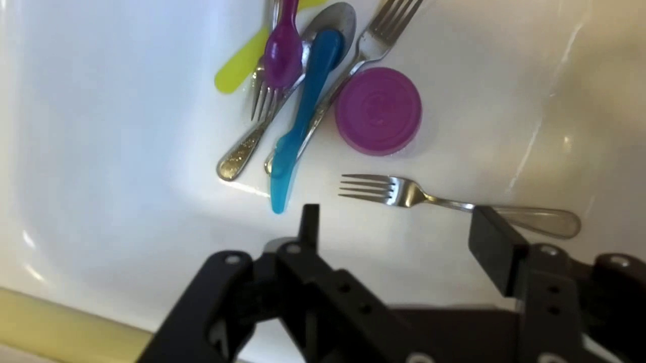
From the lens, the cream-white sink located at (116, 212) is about 29 cm away.
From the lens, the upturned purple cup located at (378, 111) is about 25 cm away.
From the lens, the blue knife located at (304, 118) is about 34 cm away.
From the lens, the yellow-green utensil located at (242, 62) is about 34 cm away.
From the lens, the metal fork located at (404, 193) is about 34 cm away.
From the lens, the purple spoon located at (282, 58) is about 32 cm away.
